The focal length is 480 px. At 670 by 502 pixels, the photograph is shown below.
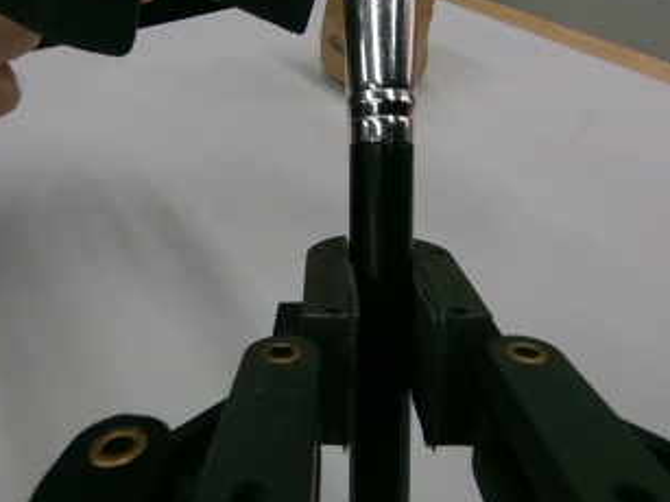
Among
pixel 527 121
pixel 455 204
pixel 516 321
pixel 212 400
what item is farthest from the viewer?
pixel 527 121

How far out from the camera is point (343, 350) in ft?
0.219

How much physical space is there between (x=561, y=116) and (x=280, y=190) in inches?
8.41

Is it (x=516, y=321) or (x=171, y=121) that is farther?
(x=171, y=121)

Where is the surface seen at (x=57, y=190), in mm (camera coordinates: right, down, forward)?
(-164, -36, 279)

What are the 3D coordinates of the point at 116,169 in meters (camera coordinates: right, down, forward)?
(-0.136, -0.051, 0.295)

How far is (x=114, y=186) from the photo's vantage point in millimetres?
283

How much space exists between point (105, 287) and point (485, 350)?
0.206 m

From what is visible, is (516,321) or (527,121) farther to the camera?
(527,121)

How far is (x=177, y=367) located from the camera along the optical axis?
0.644 ft

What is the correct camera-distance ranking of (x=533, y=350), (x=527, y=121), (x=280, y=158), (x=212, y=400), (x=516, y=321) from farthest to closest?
(x=527, y=121) → (x=280, y=158) → (x=516, y=321) → (x=212, y=400) → (x=533, y=350)

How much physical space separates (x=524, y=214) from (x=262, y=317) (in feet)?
0.510

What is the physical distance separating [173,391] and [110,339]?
4.1cm

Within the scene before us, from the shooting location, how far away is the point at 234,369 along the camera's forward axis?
0.642 ft

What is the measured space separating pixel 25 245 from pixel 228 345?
13.2 cm

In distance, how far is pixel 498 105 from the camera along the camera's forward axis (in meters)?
0.352

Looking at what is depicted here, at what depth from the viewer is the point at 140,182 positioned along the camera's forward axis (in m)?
0.285

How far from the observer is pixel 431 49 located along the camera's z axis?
1.393ft

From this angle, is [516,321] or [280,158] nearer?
[516,321]

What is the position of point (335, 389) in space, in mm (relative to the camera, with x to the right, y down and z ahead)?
(0, 20, 68)

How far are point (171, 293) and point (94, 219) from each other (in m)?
0.077

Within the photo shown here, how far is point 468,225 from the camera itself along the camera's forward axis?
0.846 ft

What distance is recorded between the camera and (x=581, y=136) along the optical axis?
12.64 inches
